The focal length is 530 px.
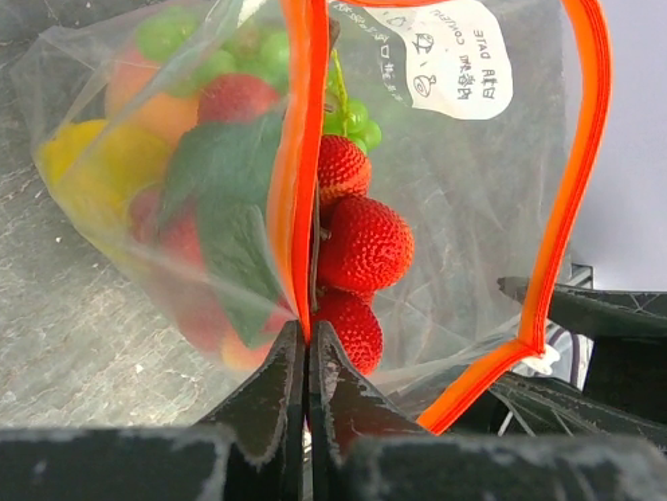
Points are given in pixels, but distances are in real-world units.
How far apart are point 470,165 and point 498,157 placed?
49mm

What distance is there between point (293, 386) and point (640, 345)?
0.762 ft

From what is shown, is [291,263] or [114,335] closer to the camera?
[291,263]

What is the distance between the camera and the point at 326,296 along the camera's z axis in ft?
0.72

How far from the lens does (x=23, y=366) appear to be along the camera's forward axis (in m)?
0.29

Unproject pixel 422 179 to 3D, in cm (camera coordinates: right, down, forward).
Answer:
(8.1, -6.5, 48.8)

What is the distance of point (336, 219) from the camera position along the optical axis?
211 millimetres

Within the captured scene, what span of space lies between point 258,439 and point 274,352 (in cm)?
4.5

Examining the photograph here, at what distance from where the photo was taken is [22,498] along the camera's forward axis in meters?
0.03

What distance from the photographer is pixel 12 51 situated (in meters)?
0.27

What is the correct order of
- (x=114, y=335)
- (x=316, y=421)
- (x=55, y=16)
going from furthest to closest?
(x=114, y=335), (x=55, y=16), (x=316, y=421)

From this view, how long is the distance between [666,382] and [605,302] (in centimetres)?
5.0

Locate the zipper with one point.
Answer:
(303, 190)

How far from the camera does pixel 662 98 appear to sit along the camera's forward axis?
594 millimetres

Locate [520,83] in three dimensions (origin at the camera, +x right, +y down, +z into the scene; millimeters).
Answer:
(201, -180, 575)

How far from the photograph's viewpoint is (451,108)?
0.22 metres

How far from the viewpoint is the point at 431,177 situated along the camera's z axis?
496mm

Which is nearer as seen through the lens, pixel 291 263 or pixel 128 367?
pixel 291 263
